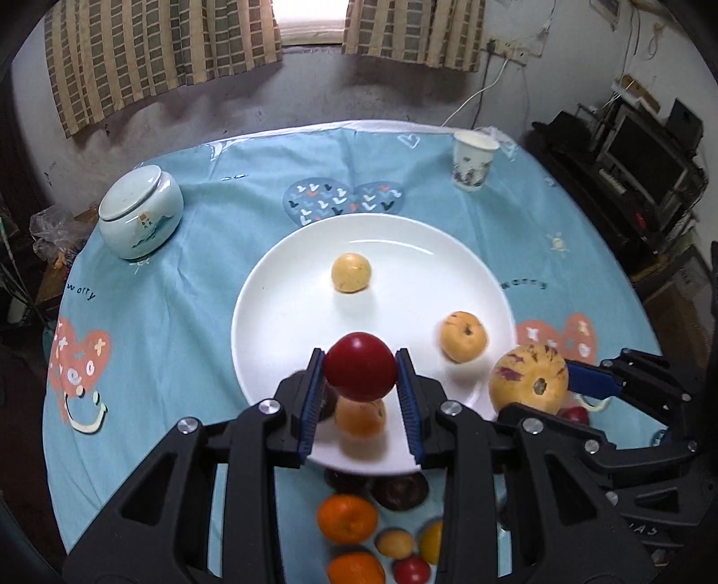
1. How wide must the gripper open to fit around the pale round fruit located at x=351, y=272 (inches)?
around 1.5 in
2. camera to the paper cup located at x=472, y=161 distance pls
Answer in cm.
around 35.3 cm
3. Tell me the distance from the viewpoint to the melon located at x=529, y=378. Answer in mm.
around 106 mm
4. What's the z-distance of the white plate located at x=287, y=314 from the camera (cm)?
around 25.6 cm
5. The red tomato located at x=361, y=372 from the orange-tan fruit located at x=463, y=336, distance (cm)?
around 14.6 cm
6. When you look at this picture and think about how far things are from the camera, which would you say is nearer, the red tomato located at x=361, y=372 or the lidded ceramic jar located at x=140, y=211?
the red tomato
